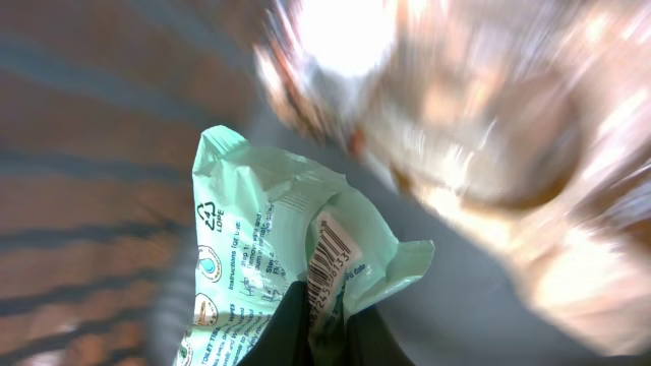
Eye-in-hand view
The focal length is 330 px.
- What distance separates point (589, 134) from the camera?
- 13.2cm from the camera.
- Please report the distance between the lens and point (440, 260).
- 18.5cm or so.
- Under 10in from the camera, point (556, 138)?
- Yes.
